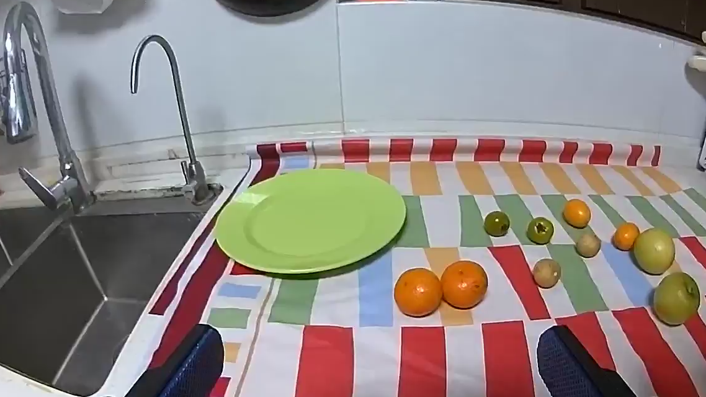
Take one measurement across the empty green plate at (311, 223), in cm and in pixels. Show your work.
Actual size ≈ 22.1 cm
Edges: (215, 225), (406, 217)
Apparent size = √((406 − 215)² + (225 − 217)²) = 191 px
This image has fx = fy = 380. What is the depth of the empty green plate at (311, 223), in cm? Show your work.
Depth = focal length × actual size / apparent size = 380 × 22.1 / 191 = 44.0 cm
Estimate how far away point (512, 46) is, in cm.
51.2
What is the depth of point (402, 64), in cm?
53.4
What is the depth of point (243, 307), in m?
0.33
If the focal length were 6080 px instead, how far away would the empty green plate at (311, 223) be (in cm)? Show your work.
Depth = focal length × actual size / apparent size = 6080 × 22.1 / 191 = 703.5 cm
